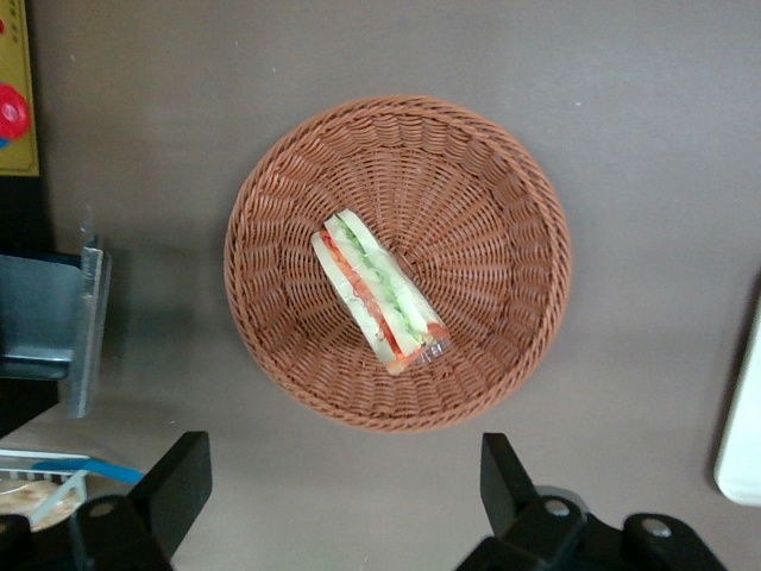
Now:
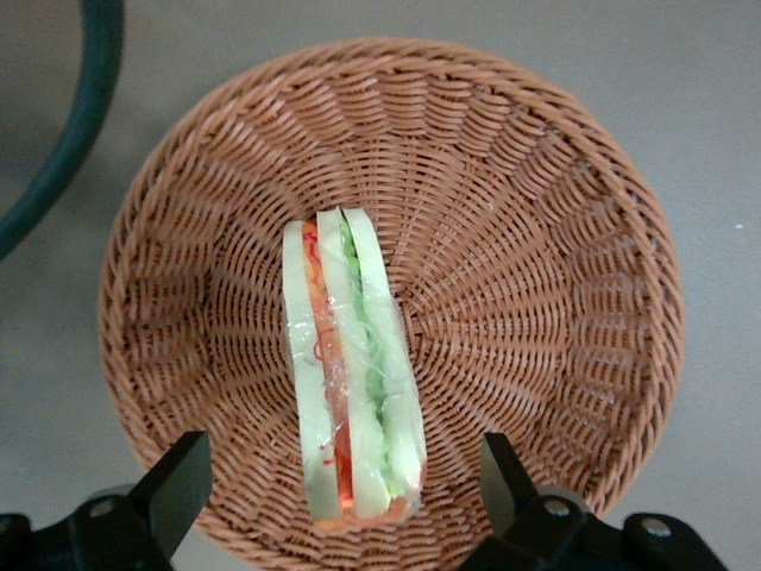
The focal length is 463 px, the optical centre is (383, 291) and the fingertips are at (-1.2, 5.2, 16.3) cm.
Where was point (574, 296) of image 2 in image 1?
[510, 233]
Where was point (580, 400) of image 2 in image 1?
[523, 297]
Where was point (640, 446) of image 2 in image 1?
[555, 311]
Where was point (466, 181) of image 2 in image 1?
[432, 167]
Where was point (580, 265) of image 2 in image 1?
[511, 214]
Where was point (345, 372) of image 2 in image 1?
[373, 296]
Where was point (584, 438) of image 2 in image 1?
[526, 318]
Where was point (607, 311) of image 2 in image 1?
[528, 240]
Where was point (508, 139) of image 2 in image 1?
[452, 143]
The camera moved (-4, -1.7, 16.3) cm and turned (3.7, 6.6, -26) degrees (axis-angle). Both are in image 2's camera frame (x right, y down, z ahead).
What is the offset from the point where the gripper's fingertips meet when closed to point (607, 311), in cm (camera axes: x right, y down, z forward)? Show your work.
In image 1: (528, 240)
Lens distortion: small
Corrected for the turn = (528, 240) rotated by (-3.7, -6.6, 26) degrees = (474, 325)
Disparity in x = 474 - 607 = -133 px
Pixels from centre = 474 - 383 = 91 px
Depth = (focal length · move right - pixels from centre · move ahead) / disparity = (463 · (-4) - 91 · 16.3) / (-133) = (-1852 - 1483.3) / (-133) = -3335.3 / (-133) = 25.1 cm
Right of the camera = (x - centre x) · depth / focal length = (607 - 383) · 25.1 / 463 = 12.1 cm
Down from the camera = (y - centre y) · depth / focal length = (311 - 291) · 25.1 / 463 = 1.1 cm
Offset = (right, down, depth) - fingertips = (12.1, 1.1, 25.1) - (-1.2, 5.2, 16.3) = (13.3, -4.1, 8.8) cm
Between the fingers? no
